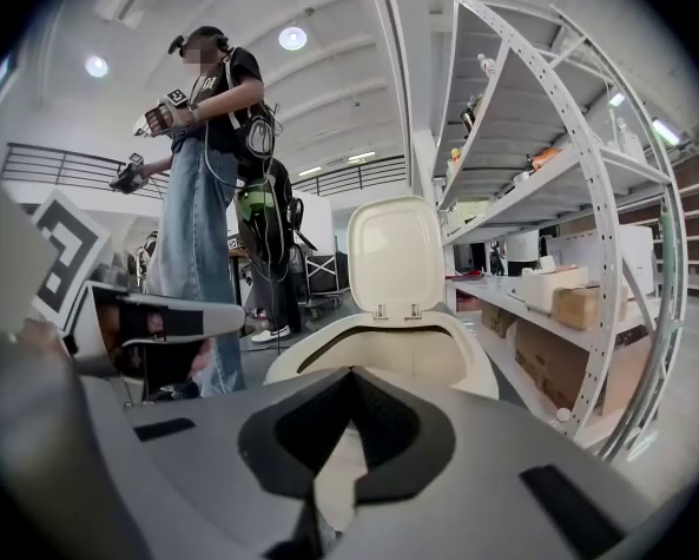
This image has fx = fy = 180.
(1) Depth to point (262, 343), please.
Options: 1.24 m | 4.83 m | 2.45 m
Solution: 1.24 m
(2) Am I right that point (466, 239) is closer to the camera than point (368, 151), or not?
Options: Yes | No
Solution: Yes
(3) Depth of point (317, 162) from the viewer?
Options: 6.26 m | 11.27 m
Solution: 6.26 m
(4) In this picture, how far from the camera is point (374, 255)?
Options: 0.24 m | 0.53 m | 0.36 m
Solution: 0.36 m
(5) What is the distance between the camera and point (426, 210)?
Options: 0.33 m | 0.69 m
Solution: 0.33 m
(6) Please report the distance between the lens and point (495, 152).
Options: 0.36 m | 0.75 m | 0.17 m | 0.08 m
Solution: 0.75 m
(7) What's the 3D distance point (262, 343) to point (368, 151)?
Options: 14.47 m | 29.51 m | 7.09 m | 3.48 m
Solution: 7.09 m
